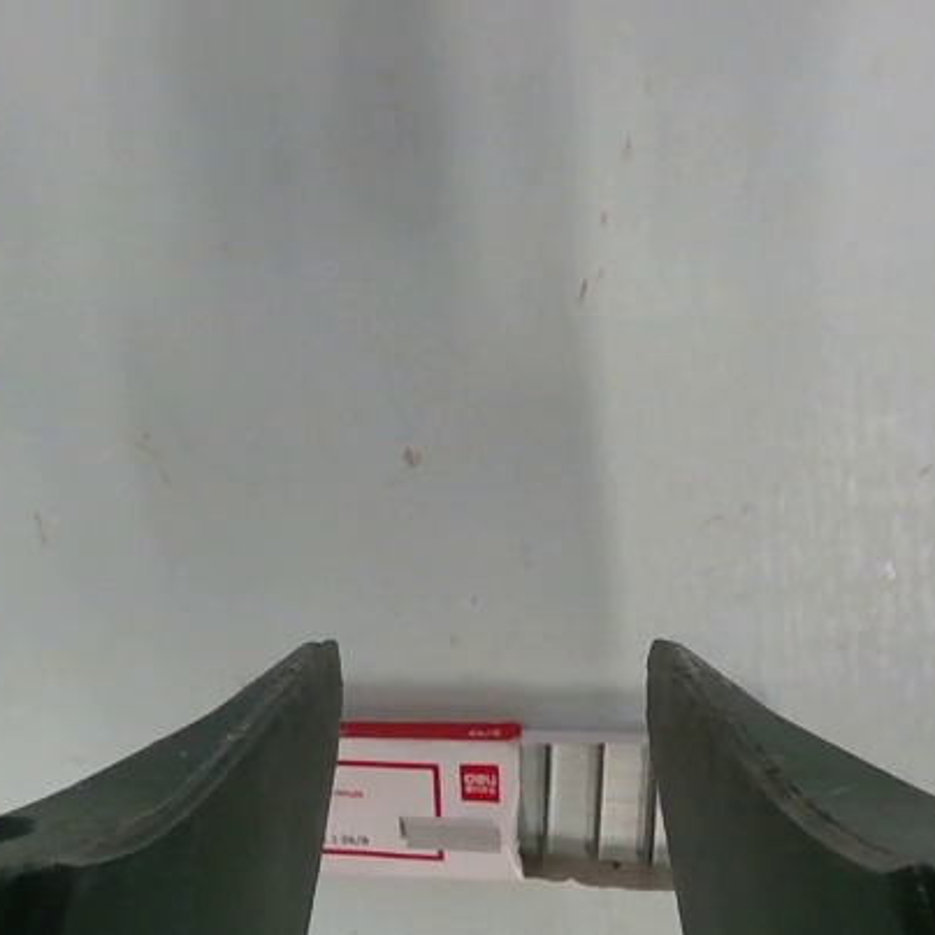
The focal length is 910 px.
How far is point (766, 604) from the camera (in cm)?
21.0
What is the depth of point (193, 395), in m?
0.223
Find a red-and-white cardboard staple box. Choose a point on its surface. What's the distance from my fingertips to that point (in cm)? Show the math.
Where the fingertips would meet: at (490, 666), depth: about 14.9 cm
Red-and-white cardboard staple box: at (425, 827), depth: about 22.8 cm
Ahead = object depth - fingertip depth = 22.8 - 14.9 = 7.9 cm
Right of the fingertips: about -1.7 cm
Down from the fingertips: about 4.9 cm
Total distance = sqrt(ahead^2 + right^2 + down^2) = sqrt(7.9^2 + (-1.7)^2 + 4.9^2) = 9.5 cm
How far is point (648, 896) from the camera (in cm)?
23.0
